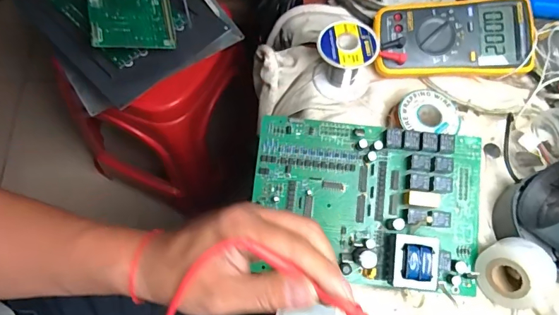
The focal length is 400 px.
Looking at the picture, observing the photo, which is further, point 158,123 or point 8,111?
point 8,111

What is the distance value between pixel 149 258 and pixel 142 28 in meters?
0.436

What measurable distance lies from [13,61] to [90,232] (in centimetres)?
111.8

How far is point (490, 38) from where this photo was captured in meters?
0.466

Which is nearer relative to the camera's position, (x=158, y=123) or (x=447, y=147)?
(x=447, y=147)

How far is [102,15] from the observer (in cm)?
58.8

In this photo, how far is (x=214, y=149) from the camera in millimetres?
862

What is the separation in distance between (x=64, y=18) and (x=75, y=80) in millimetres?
100

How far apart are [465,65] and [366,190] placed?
7.63 inches

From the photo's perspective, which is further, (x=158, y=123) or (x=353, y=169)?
(x=158, y=123)

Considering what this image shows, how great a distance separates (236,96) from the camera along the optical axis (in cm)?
80.8

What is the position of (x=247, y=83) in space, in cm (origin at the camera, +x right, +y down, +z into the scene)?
(-6.3, -14.5, 79.5)

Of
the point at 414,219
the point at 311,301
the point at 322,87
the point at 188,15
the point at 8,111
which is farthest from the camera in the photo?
the point at 8,111

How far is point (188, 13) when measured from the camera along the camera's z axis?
2.177 feet

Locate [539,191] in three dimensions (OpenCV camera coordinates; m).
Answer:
(0.263, 0.034, 0.408)

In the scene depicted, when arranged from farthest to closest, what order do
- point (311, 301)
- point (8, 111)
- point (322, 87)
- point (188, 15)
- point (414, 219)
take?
point (8, 111) → point (188, 15) → point (322, 87) → point (414, 219) → point (311, 301)

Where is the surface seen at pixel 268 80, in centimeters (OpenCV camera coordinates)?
(-1.3, -9.4, 49.3)

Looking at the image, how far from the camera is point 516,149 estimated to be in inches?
17.79

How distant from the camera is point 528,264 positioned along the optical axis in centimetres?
36.8

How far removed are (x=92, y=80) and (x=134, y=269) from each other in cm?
45.8

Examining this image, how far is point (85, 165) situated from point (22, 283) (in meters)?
0.898

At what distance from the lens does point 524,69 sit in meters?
0.456

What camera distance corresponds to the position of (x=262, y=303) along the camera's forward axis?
24.7 centimetres
